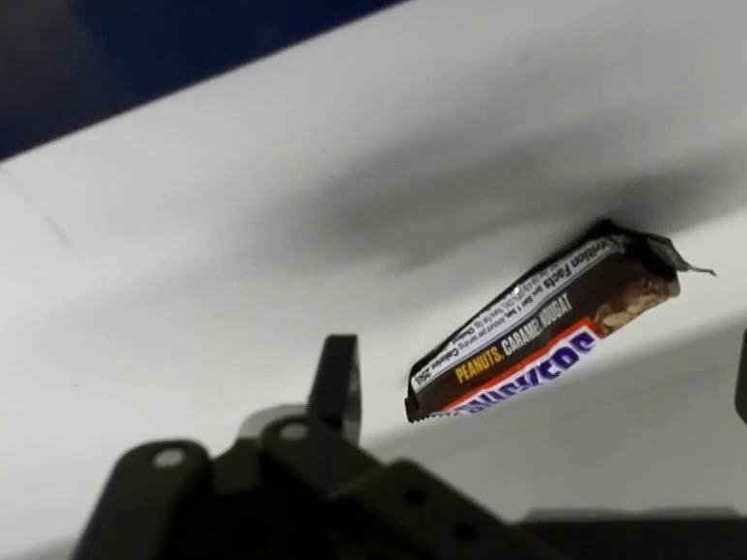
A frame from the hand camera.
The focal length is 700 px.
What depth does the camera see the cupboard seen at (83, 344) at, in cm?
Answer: around 19.7 cm
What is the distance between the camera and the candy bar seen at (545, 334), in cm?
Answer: around 23.1 cm
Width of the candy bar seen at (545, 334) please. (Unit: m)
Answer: around 0.034 m
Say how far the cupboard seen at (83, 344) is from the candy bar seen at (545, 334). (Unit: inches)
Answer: around 5.5 in
